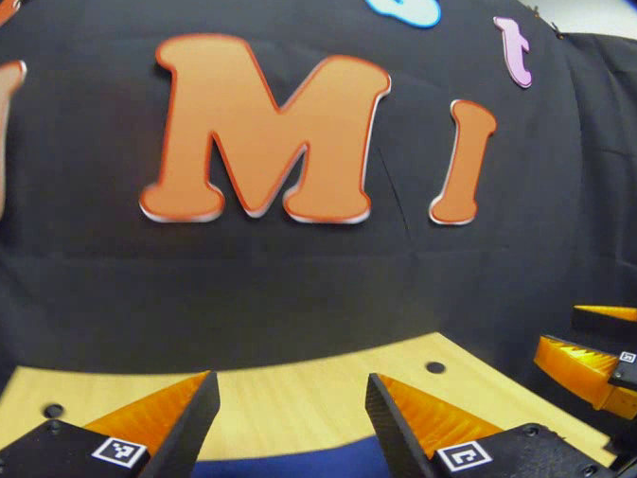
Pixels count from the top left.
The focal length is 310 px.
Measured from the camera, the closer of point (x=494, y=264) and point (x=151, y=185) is point (x=151, y=185).
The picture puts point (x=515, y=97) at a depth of 18.8 inches.
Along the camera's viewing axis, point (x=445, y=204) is 20.7 inches out.
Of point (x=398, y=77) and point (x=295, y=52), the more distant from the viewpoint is point (x=398, y=77).
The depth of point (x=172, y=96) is 13.0 inches.
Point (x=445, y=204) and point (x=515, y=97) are 13.1 inches apart.
